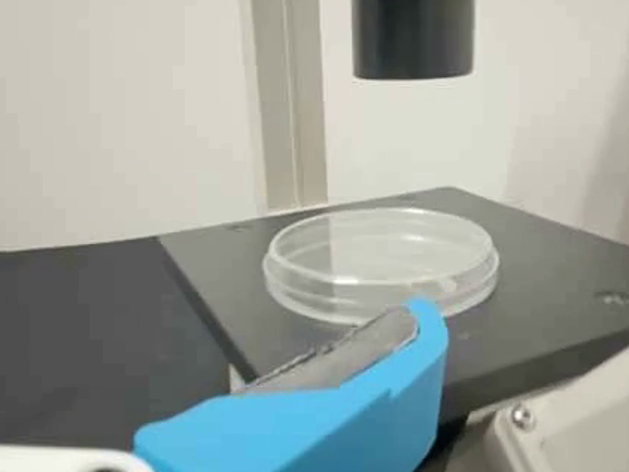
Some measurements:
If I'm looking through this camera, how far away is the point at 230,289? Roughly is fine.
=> 252mm.
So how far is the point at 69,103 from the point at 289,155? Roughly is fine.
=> 544mm.
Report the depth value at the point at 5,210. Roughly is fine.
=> 845mm.
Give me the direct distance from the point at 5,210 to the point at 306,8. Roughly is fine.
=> 632mm.
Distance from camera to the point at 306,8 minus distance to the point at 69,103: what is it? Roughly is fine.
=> -466mm.
